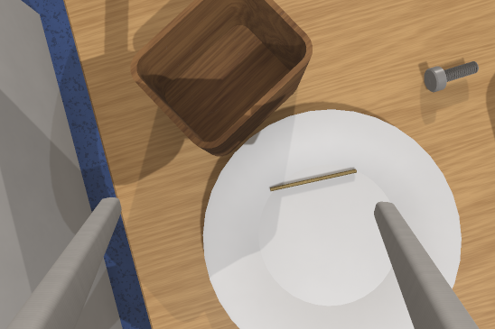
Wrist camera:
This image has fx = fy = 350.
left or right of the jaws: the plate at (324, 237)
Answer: Right
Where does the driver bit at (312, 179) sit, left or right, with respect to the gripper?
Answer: Right
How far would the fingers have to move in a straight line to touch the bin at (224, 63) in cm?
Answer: About 17.8 cm
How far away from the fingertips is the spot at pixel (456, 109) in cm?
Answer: About 23.0 cm
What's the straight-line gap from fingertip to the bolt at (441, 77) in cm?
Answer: About 21.0 cm
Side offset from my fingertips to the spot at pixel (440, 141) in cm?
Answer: Right 15.2 cm
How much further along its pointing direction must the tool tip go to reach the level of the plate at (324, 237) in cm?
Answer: About 9.3 cm
